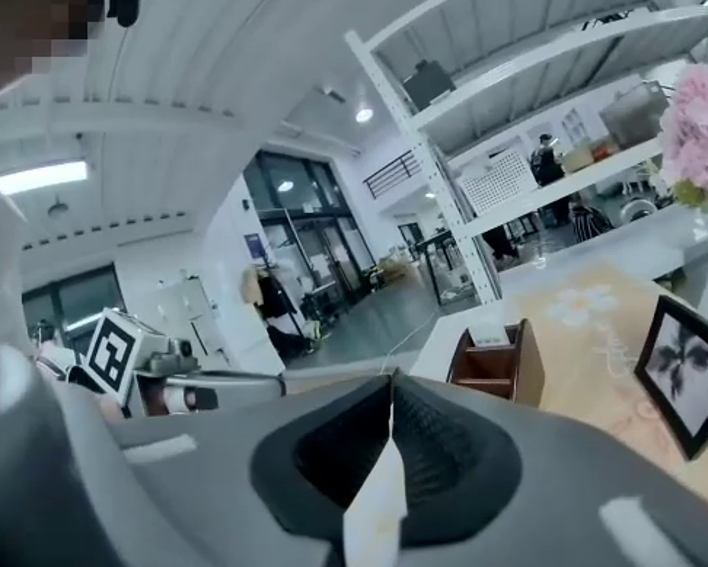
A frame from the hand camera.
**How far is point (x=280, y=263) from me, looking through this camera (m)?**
3.84 meters.

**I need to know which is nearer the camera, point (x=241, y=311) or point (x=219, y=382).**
Point (x=219, y=382).

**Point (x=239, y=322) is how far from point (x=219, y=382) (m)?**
2.96 meters.

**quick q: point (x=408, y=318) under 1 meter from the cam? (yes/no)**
No.

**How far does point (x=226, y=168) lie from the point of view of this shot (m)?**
2.16 meters.

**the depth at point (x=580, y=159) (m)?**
0.59 meters.

